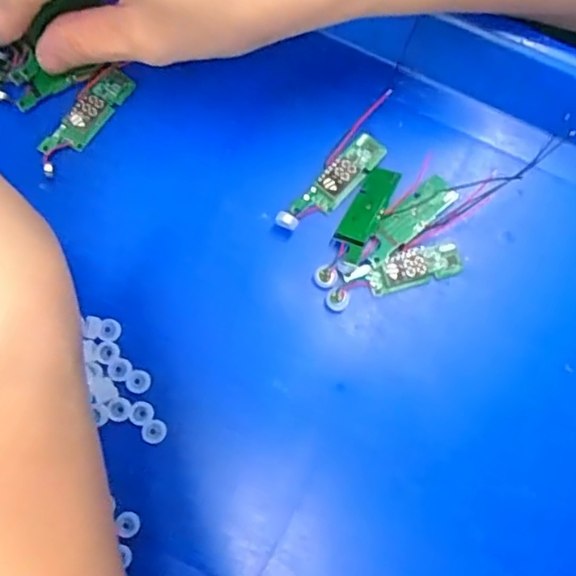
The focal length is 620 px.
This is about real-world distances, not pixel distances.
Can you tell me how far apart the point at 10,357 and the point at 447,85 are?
7.32 inches

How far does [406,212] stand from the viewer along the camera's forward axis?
0.224 meters

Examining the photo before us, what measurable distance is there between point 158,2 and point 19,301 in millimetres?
97

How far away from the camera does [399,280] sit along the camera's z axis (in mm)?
217

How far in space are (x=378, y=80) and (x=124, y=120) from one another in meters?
0.098

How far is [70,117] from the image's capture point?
0.230 metres

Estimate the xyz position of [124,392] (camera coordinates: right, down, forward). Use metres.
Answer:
(-0.055, 0.035, 0.209)

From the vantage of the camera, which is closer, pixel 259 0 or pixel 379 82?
pixel 259 0

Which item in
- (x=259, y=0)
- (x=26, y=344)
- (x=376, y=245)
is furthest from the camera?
(x=376, y=245)

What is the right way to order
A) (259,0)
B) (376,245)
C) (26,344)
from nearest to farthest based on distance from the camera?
(26,344), (259,0), (376,245)

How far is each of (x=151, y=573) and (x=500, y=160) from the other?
191 millimetres

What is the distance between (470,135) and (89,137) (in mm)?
145

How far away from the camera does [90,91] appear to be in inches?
9.16

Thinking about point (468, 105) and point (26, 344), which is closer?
point (26, 344)

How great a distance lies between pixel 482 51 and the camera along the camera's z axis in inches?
8.86

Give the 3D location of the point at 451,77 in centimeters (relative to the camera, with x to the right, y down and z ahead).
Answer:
(6.3, -8.1, 23.6)

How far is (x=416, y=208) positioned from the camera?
8.82 inches

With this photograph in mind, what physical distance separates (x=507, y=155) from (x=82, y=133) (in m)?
0.160

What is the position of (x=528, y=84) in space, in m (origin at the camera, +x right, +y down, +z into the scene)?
(0.089, -0.075, 0.227)

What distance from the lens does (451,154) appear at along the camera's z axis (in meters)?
0.235

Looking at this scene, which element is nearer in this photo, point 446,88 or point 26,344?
point 26,344

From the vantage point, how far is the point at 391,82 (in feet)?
0.784

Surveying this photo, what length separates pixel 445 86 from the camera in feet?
0.783
